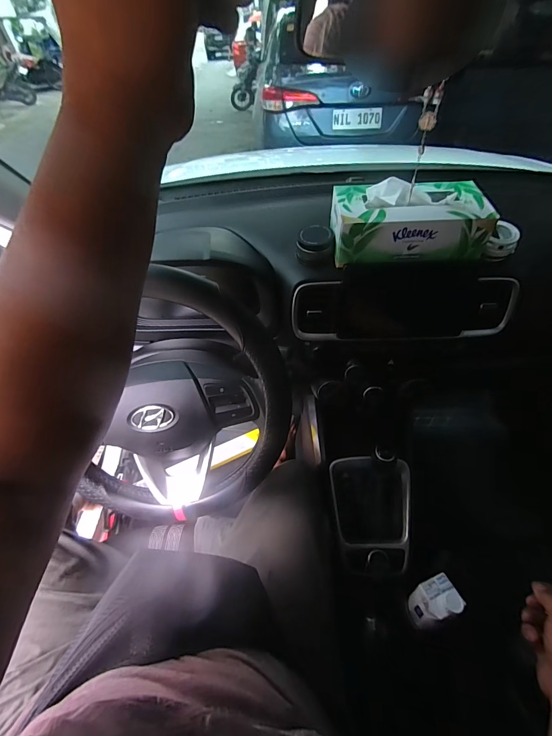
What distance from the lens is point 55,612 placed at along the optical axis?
0.48 meters

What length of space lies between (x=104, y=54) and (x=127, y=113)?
2.2 centimetres

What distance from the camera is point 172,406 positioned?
0.45m

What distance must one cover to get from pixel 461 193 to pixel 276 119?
2.42 m

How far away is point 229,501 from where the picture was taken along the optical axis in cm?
49.2

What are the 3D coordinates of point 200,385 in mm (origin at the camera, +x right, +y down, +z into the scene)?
(-100, 23, 452)

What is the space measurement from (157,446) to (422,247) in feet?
1.57

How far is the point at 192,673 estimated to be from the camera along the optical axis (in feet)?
1.01

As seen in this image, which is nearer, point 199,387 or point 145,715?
point 145,715

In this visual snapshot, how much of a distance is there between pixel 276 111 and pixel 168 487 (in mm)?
2701

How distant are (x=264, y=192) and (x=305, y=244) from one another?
28.6 cm

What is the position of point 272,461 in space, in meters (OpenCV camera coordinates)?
(-0.005, 0.130, 0.476)

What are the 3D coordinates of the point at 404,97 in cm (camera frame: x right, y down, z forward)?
(81.1, -171.3, 216.6)

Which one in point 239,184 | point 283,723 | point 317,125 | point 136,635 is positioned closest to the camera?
point 283,723

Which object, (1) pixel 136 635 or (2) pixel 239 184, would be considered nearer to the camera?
(1) pixel 136 635

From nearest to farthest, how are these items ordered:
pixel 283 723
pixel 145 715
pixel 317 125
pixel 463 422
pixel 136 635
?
pixel 145 715
pixel 283 723
pixel 136 635
pixel 463 422
pixel 317 125

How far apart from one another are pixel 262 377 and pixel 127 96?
314 mm

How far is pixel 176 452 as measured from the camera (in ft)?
1.60

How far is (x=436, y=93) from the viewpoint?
2116 mm

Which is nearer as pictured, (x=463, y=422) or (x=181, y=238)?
(x=181, y=238)

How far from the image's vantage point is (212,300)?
409mm

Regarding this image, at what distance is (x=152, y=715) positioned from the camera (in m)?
0.25

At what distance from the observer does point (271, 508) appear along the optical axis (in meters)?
0.58
